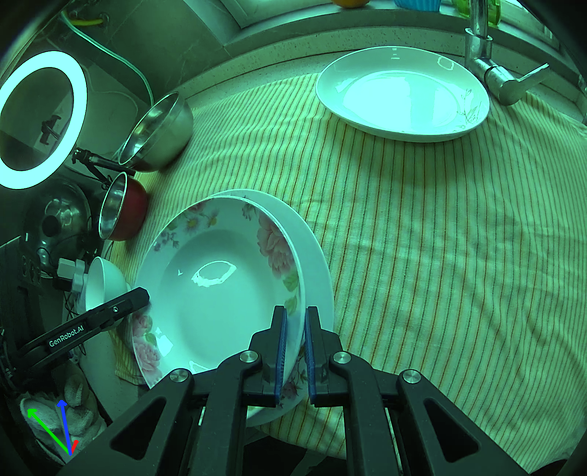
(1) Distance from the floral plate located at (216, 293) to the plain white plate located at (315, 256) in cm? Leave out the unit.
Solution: 9.1
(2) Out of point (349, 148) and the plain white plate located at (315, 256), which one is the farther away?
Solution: point (349, 148)
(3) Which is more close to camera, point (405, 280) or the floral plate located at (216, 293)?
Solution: point (405, 280)
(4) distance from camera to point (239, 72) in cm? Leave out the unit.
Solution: 37.2
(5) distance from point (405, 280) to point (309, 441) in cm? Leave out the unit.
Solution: 15.0
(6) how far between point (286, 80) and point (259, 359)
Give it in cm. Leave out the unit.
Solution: 34.3
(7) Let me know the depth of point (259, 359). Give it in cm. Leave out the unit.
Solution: 7.6
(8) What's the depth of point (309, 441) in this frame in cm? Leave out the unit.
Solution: 13.9
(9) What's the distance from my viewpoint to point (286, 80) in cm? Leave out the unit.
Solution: 25.7
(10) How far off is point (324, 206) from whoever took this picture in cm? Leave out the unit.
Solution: 18.2
